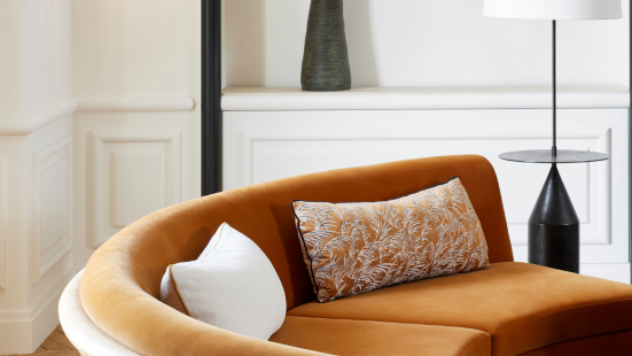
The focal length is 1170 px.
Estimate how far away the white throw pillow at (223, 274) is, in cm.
274.0
